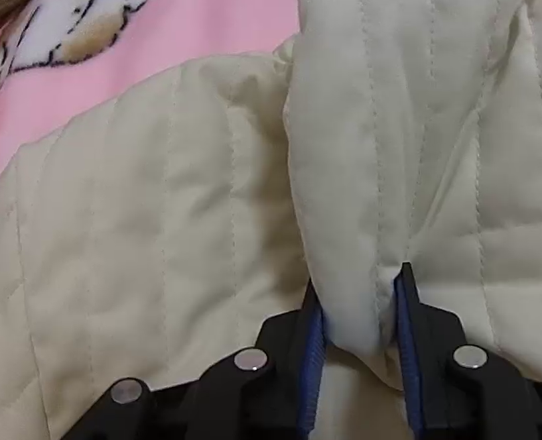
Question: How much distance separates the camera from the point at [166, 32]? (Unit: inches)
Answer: Roughly 8.5 in.

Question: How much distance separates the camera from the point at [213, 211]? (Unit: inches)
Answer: Roughly 4.9 in.

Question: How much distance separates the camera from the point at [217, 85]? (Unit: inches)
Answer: Roughly 5.3 in.

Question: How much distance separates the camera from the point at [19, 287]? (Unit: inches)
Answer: Roughly 4.6 in.

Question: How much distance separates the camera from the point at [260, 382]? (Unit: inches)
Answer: Roughly 3.0 in.

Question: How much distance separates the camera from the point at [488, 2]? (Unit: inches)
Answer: Roughly 4.1 in.

